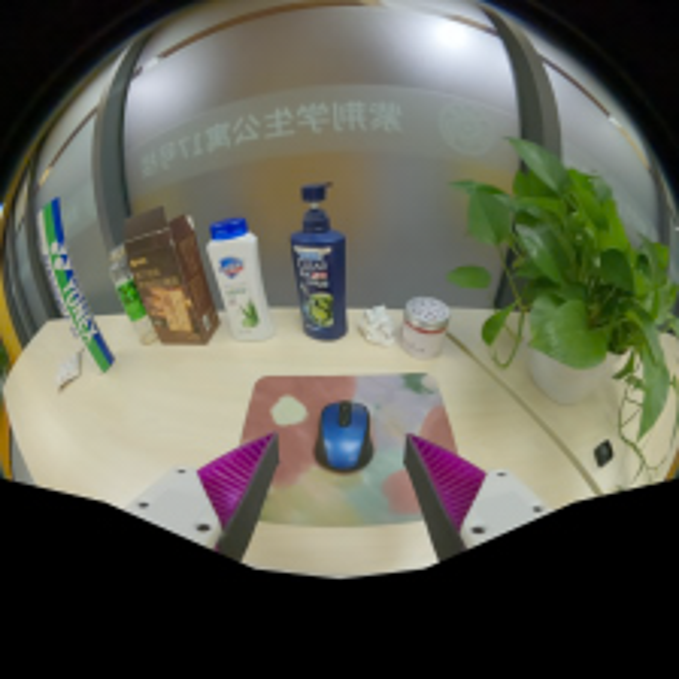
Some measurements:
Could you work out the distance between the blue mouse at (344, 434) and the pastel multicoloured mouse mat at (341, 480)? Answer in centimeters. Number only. 5.2
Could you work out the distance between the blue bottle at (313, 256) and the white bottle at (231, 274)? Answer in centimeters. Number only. 12.6
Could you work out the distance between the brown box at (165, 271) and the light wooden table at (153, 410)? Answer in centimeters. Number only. 21.7
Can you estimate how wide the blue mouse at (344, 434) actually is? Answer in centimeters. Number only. 5.4
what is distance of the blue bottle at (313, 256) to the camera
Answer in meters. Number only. 0.340
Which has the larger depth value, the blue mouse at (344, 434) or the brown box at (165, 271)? brown box
